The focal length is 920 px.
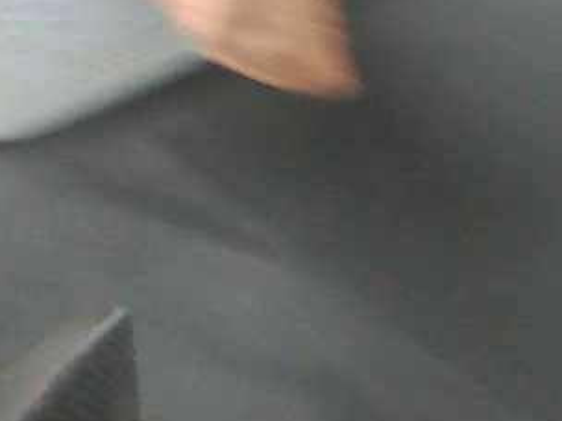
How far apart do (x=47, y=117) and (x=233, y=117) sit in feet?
0.397

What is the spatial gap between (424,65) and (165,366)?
0.931 ft

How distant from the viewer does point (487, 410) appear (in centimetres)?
45.0

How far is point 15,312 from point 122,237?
0.070 meters

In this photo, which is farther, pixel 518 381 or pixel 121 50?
pixel 121 50

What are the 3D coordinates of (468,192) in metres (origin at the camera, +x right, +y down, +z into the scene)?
(0.113, -0.010, 0.552)

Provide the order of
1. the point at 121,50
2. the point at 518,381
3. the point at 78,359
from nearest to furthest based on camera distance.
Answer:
the point at 78,359
the point at 518,381
the point at 121,50

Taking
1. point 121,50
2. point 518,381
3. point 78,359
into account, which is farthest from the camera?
point 121,50

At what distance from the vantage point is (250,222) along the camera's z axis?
1.826 ft

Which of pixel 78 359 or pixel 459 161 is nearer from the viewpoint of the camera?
pixel 78 359

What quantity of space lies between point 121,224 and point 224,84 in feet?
0.454

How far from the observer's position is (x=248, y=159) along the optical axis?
59.4 centimetres

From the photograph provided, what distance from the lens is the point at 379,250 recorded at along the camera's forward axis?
53.0 cm

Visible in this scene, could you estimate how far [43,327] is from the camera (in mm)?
521

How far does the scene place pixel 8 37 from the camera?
58.0 centimetres

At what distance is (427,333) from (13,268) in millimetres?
238

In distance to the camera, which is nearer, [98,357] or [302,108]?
[98,357]

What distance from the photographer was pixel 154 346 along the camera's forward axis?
0.503 m

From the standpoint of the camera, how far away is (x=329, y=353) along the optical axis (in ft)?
1.592

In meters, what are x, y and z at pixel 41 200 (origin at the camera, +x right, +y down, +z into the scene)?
(-0.144, -0.007, 0.590)

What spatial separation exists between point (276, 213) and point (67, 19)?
179 mm

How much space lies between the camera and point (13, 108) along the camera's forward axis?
61.6 centimetres

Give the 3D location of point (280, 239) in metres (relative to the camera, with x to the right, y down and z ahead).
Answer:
(0.000, 0.017, 0.545)
